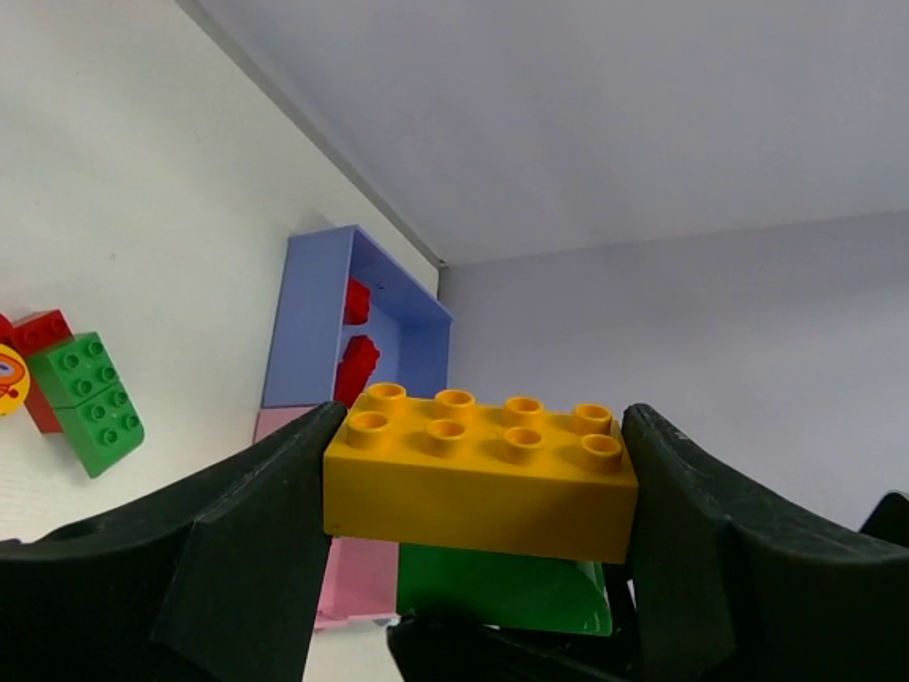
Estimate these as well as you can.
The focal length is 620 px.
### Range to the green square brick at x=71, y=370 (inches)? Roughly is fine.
approximately 13in

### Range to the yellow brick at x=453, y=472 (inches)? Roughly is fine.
approximately 5in

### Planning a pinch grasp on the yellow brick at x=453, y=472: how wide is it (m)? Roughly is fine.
approximately 0.03m

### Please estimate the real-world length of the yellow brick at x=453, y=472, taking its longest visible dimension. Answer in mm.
approximately 60mm

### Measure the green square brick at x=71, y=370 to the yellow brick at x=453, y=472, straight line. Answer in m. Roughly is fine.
approximately 0.30m

